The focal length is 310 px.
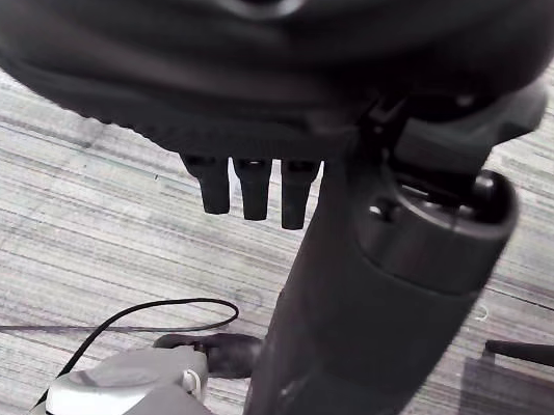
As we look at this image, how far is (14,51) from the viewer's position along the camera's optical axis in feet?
0.17

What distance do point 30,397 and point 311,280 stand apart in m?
0.67

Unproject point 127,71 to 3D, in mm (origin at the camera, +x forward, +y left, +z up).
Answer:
(52, 23, 21)

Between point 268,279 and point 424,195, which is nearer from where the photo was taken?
point 424,195

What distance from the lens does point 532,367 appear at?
0.61 m

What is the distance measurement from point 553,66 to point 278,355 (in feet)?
3.90

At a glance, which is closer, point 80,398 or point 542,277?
point 80,398

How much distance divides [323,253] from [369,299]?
1.6cm

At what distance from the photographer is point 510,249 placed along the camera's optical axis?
0.69 metres

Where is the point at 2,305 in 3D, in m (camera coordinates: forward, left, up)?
(0.557, 0.473, -0.171)

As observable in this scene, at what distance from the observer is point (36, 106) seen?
2.219 feet

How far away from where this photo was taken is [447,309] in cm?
7.1

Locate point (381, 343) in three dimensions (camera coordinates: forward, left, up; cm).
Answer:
(8.2, -2.9, -3.8)

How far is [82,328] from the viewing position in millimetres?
556

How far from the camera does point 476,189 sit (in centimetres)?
6.5

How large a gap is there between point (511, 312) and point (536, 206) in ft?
0.90

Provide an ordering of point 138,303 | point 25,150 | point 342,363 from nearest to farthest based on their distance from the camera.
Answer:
1. point 342,363
2. point 138,303
3. point 25,150

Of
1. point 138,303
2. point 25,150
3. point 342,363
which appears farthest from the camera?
point 25,150

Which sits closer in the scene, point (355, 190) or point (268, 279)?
point (355, 190)

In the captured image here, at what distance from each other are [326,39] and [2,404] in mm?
738

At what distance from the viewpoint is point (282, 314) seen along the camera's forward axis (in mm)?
108

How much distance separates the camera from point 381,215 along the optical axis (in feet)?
0.21
